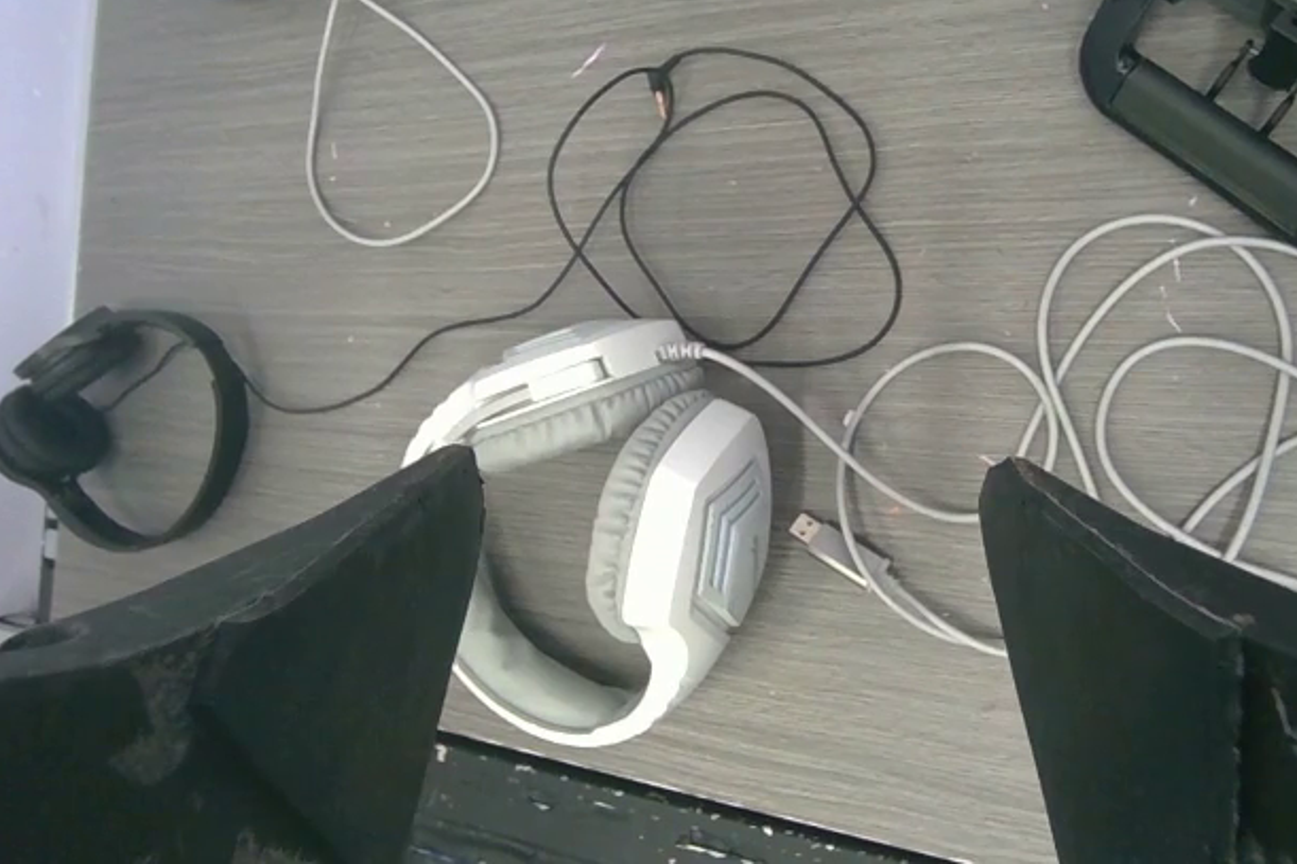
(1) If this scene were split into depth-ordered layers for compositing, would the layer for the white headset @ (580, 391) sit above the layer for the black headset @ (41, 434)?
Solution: yes
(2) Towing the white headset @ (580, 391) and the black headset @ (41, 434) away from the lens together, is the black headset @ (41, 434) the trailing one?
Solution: no
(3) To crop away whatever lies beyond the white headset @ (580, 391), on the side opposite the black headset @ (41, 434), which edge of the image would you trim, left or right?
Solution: right
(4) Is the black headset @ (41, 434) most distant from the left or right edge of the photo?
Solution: right
